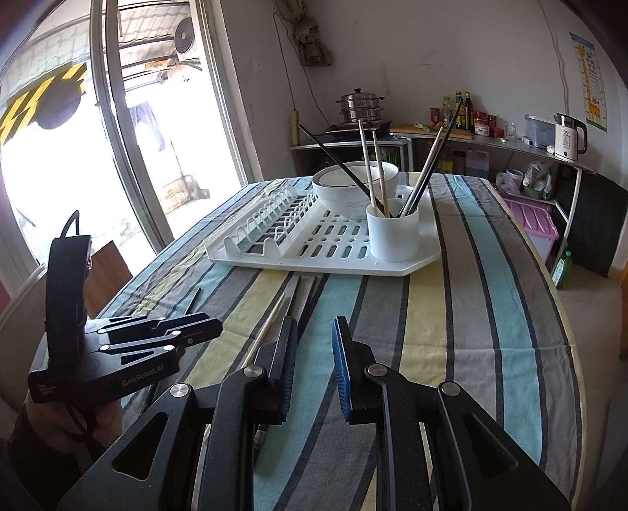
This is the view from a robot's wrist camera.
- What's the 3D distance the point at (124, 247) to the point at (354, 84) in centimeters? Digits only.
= 173.7
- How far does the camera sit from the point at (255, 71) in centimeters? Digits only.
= 103.4
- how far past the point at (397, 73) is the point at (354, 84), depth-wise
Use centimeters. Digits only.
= 19.4
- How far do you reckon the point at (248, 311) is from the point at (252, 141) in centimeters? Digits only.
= 119.3
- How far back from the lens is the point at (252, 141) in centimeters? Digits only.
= 119.4
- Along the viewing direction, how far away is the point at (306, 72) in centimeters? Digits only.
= 134.5
